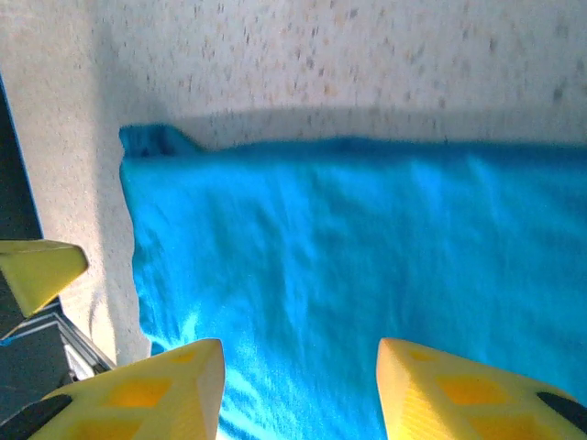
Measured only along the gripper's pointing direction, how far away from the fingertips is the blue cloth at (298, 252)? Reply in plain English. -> That'd be 0.078 m.
